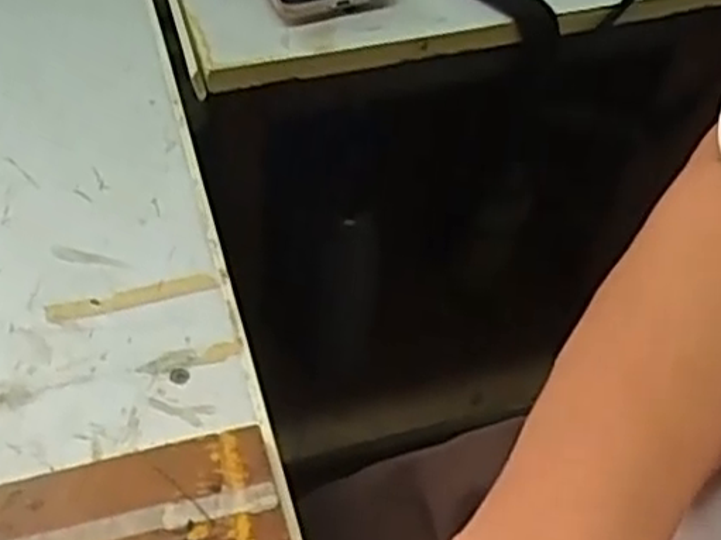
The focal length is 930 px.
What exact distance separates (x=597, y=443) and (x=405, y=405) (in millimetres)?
784

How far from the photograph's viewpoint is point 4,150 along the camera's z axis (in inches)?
18.04

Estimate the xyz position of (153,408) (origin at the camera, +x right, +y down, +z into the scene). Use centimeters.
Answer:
(-8.5, 5.7, 38.0)

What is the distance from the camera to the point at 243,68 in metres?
0.498

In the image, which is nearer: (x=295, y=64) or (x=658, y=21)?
(x=295, y=64)

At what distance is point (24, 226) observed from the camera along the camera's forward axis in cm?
42.7

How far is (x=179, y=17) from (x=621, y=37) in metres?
0.270

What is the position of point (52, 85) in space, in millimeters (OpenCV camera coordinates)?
(-165, -99, 490)

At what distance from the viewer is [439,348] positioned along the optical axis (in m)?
1.006

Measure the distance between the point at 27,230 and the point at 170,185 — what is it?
7.0 cm

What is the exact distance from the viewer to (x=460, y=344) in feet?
3.317

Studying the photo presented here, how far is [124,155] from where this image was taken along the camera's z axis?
0.459 metres

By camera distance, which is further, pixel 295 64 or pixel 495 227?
pixel 495 227

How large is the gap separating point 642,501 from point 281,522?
151 mm

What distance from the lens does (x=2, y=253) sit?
41.9cm

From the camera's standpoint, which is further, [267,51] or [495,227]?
[495,227]

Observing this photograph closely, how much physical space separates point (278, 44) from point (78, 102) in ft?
0.369

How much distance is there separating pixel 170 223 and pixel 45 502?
0.147 m

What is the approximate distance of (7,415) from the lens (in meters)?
0.373

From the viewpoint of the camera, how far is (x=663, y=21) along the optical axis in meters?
0.572

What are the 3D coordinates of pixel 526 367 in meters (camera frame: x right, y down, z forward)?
(0.188, 0.110, 1.059)

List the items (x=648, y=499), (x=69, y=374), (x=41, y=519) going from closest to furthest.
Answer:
1. (x=648, y=499)
2. (x=41, y=519)
3. (x=69, y=374)

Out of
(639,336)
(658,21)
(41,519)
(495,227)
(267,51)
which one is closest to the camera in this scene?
(639,336)
